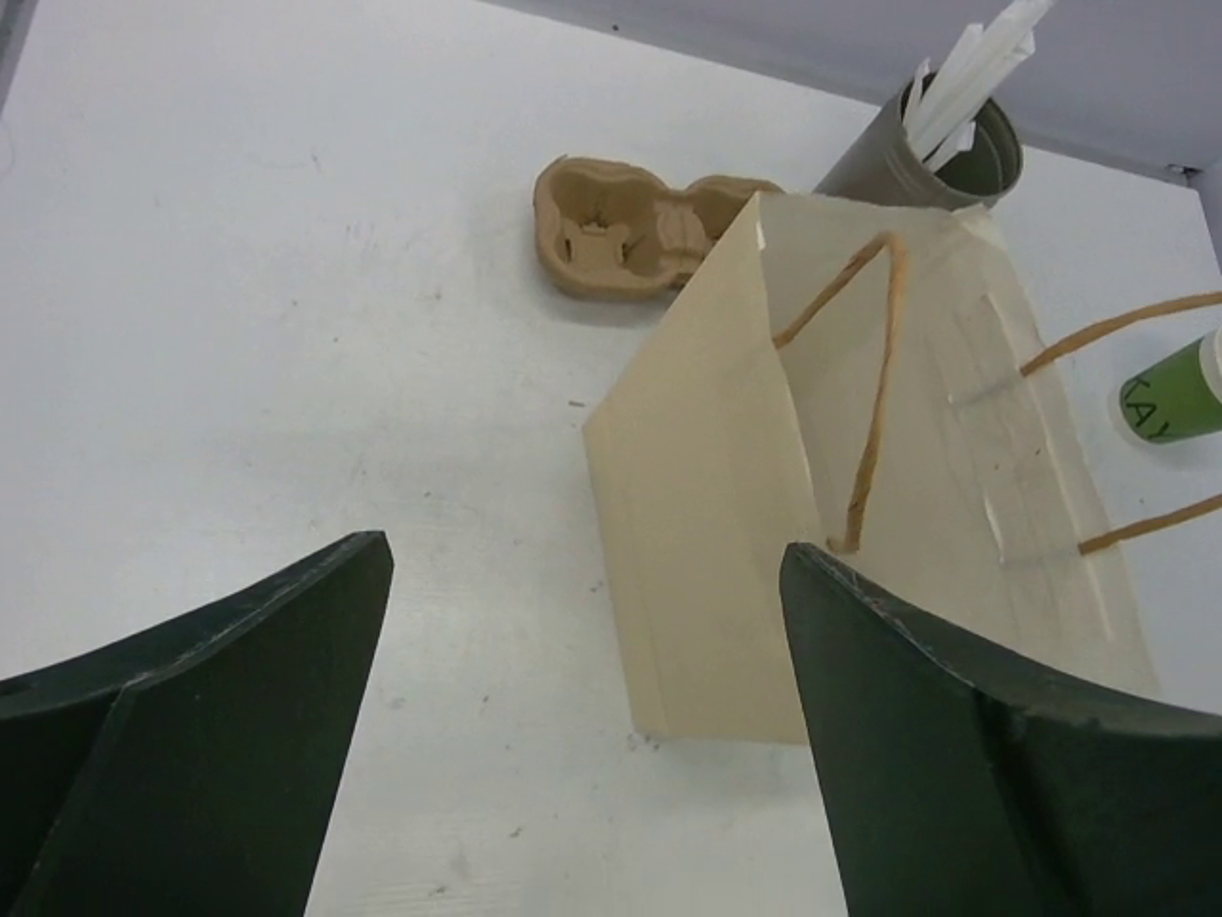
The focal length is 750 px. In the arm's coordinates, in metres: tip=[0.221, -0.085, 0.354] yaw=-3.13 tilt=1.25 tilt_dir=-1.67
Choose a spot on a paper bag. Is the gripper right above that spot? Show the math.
Paper bag: pixel (728, 440)
Spot straight below the gripper: (435, 674)
Error right in the picture ≈ 0.094 m
Error up in the picture ≈ 0.082 m
Picture right, in the arm's axes = (cos(yaw), sin(yaw)) = (cos(-3.13), sin(-3.13)) = (-1.000, -0.012)
Picture up, in the arm's axes = (-sin(yaw), cos(yaw)) = (0.012, -1.000)
Move = error right * picture right + error up * picture up = 0.094 * (-1.000, -0.012) + 0.082 * (0.012, -1.000) = (-0.093, -0.083) m
Target = tip + move = (0.221, -0.085) + (-0.093, -0.083) = (0.128, -0.168) m
Distance to move = sqrt((-0.093)^2 + (-0.083)^2) = 0.125 m
Lined up (within 0.02 m)? 0.125 >= 0.02, so no
